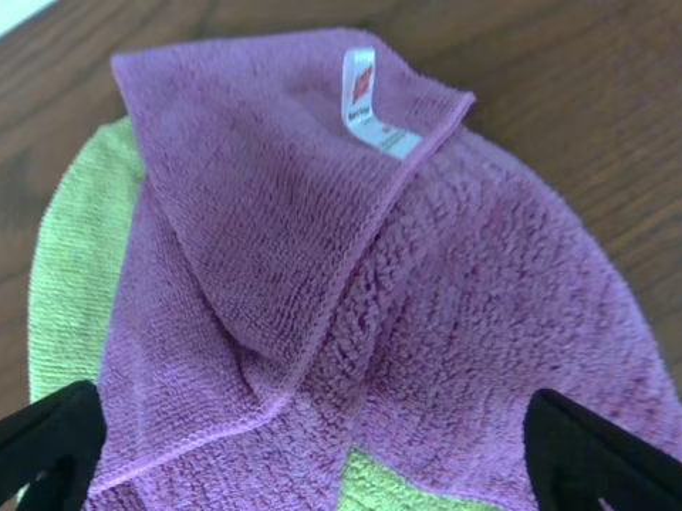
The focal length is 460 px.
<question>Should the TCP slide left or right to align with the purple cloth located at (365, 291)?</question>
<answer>Compared with the jaws, the purple cloth located at (365, 291) is off to the right.</answer>
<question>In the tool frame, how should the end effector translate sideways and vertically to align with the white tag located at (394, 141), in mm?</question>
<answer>In the tool frame, pointing the fingers straight at the white tag located at (394, 141) calls for a shift of 25 millimeters right and 45 millimeters up.</answer>
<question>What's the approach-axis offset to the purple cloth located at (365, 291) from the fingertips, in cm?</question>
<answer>Only counting the approach direction, the purple cloth located at (365, 291) is forward of the fingertip plane by 3.2 centimeters.</answer>
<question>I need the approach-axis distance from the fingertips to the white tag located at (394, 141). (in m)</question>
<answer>Ignoring sideways offset, the white tag located at (394, 141) is ahead of the fingertips along the gripper's pointing direction by 0.066 meters.</answer>
